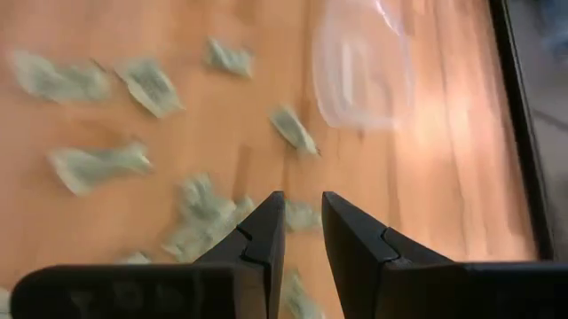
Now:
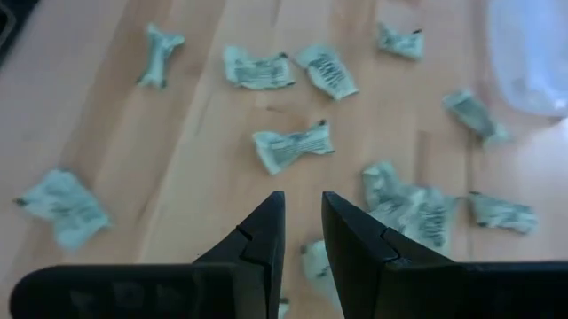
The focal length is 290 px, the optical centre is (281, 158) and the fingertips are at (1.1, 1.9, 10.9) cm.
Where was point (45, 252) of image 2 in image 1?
out of view
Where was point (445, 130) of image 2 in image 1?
[267, 145]
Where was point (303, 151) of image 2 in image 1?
[112, 169]
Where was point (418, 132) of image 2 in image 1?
[241, 147]
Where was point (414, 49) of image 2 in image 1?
[242, 66]
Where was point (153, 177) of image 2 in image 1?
out of view
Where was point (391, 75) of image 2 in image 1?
[219, 91]
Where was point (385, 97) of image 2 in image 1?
[210, 112]
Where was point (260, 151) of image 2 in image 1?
[59, 170]
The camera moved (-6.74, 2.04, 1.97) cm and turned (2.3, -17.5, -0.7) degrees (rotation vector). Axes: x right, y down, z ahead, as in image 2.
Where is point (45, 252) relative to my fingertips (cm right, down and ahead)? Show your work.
Match in image 1: out of view, so can't triangulate
Estimated depth ~ 17.4 cm
Right of the camera ~ -14.4 cm
Down from the camera ~ 5.8 cm
From the fingertips = (right, down, depth) - fingertips = (-14.4, 5.8, 17.4) - (1.1, 1.9, 10.9) = (-15.5, 3.9, 6.5) cm
If I closed now, would that point be between the fingertips? no
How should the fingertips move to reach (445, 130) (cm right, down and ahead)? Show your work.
Match in image 1: (267, 145)
Lens distortion: small
Corrected for the turn = (267, 145) rotated by (-2.3, 17.5, 0.7) degrees = (357, 157)
Disparity in x = 357 - 445 = -88 px
Pixels from centre = 357 - 281 = 76 px
Depth = (focal length * move right - pixels from centre * move ahead) / disparity = (290 * (-6.74) - 76 * 1.97) / (-88) = (-1954.6 - 149.72) / (-88) = -2104.32 / (-88) = 23.9 cm
Right of the camera = (x - centre x) * depth / focal length = (445 - 281) * 23.9 / 290 = 13.5 cm
Down from the camera = (y - centre y) * depth / focal length = (130 - 158) * 23.9 / 290 = -2.3 cm
From the fingertips = (right, down, depth) - fingertips = (13.5, -2.3, 23.9) - (1.1, 1.9, 10.9) = (12.4, -4.2, 13.0) cm
If I closed now, would that point be between the fingertips? no
